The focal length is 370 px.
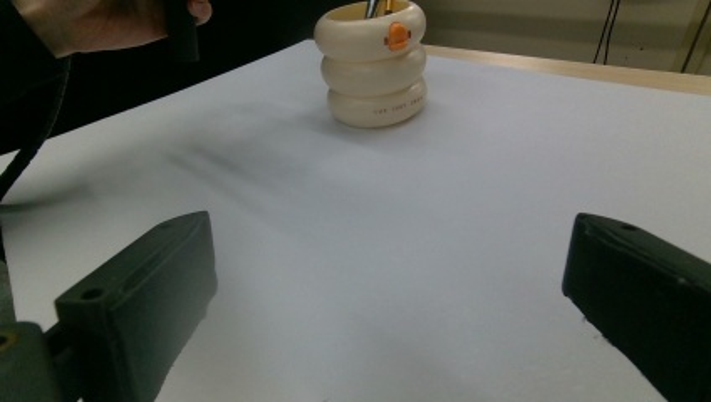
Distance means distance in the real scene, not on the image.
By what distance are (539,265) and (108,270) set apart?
0.661 feet

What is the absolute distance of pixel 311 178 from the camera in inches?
11.94

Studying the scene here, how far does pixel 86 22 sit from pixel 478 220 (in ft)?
1.101

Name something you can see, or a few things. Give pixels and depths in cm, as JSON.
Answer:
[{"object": "pot", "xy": [374, 76], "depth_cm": 31.8}]

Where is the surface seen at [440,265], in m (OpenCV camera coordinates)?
(0.049, 0.038, 0.211)

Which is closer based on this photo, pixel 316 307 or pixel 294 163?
pixel 316 307

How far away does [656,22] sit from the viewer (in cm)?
112.4

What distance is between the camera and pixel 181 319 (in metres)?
0.074

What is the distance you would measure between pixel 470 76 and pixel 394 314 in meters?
0.329

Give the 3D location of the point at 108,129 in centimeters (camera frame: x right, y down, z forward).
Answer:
(-31.2, -8.9, 45.7)

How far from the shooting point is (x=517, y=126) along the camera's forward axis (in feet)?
1.054

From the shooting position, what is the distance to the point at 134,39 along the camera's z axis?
312 mm

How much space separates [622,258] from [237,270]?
208 mm

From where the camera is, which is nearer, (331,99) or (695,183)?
(695,183)

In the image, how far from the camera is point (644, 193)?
233mm

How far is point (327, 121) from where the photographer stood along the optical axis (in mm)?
382

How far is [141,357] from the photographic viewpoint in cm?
6.1

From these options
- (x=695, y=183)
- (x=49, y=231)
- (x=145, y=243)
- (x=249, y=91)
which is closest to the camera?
(x=145, y=243)
